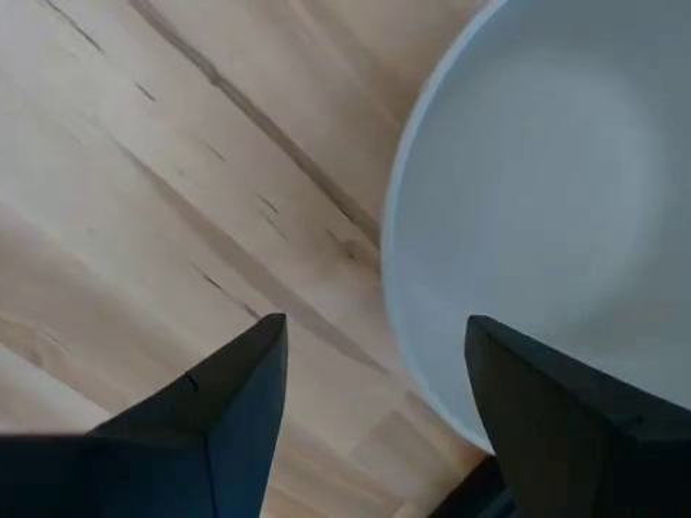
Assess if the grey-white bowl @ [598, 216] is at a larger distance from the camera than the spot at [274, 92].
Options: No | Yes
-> Yes
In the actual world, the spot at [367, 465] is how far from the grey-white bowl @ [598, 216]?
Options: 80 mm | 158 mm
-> 158 mm
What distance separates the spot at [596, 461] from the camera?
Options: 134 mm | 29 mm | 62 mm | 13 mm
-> 62 mm
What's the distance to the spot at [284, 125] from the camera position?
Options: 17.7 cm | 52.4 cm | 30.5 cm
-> 17.7 cm
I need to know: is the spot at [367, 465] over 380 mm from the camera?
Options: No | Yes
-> No
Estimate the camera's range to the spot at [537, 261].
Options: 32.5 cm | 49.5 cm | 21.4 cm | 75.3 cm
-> 21.4 cm
